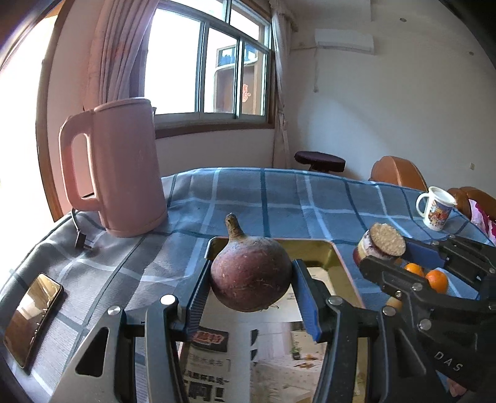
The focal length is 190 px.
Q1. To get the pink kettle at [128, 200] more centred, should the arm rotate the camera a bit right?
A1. no

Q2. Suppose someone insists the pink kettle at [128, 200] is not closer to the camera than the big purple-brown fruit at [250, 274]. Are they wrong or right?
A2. right

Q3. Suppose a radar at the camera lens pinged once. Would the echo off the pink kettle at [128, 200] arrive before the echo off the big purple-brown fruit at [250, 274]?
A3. no

